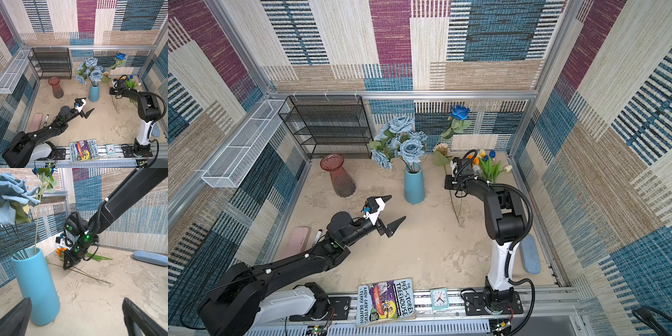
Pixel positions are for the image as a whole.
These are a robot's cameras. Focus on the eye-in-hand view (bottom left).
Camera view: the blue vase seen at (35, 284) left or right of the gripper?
Looks like left.
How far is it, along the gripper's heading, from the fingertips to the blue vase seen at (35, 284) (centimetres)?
Close to 11.5 cm.
